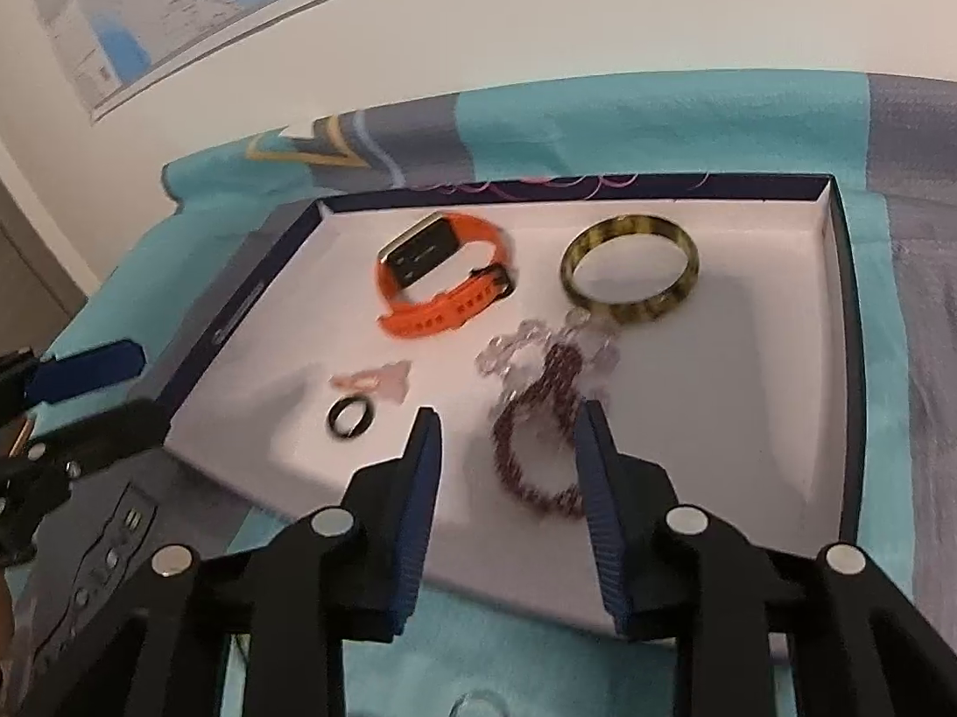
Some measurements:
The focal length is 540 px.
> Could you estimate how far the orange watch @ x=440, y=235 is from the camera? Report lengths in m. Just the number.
0.276
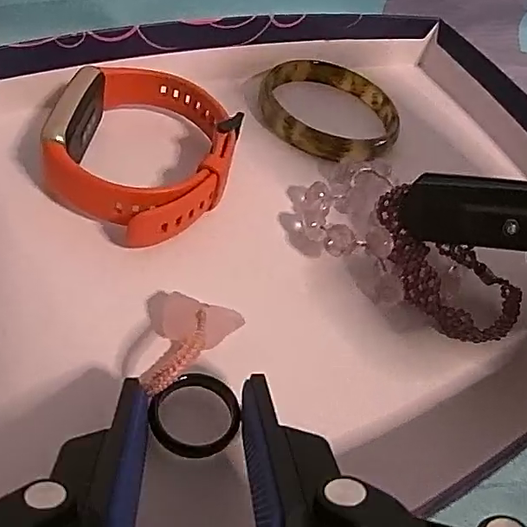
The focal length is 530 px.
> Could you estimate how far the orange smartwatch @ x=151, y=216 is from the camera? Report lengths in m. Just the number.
0.151
